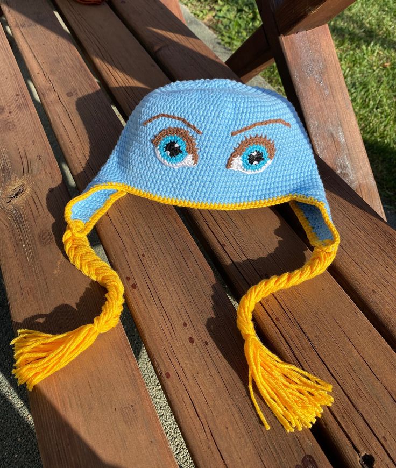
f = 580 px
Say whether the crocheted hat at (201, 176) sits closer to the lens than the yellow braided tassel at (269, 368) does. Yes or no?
no
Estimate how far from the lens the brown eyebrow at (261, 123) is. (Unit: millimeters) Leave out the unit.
574
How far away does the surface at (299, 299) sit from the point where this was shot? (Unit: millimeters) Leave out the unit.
550
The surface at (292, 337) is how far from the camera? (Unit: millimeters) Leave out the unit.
530
